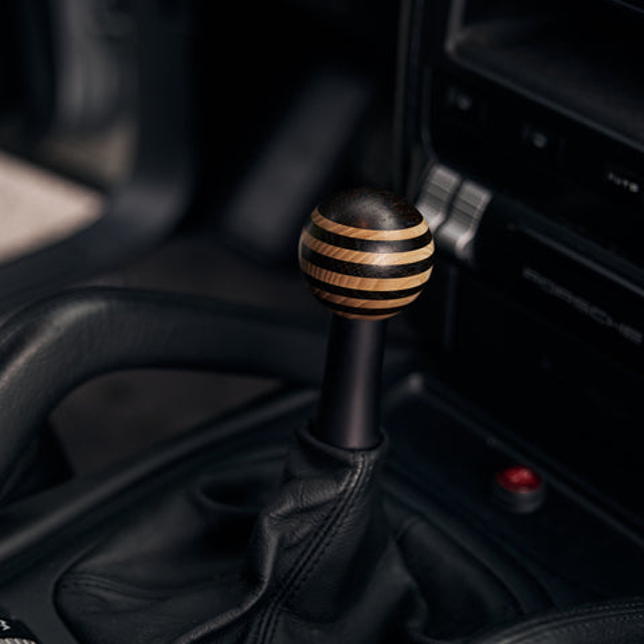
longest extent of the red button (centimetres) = 2.1
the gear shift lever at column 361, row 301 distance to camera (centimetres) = 51.4
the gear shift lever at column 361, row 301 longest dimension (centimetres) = 9.3
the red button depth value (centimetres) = 67.8
